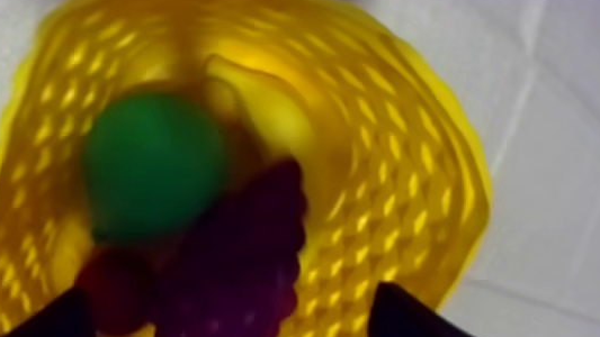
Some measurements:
The span of the green pear from edge to edge is 6.2 centimeters.
Seen from the camera, the yellow basket lies at a depth of 19.0 centimeters.
